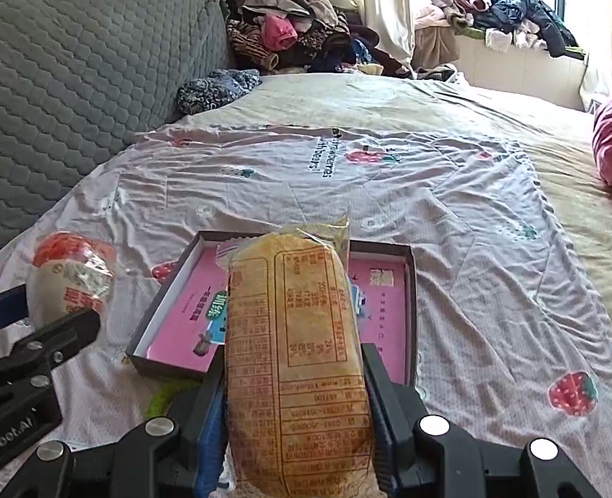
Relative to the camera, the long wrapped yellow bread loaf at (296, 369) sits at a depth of 9.5 centimeters.
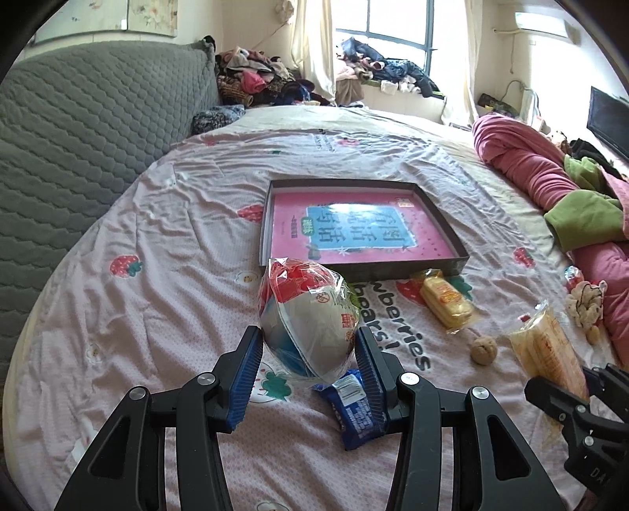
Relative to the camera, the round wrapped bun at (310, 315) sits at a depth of 11.1 centimeters.
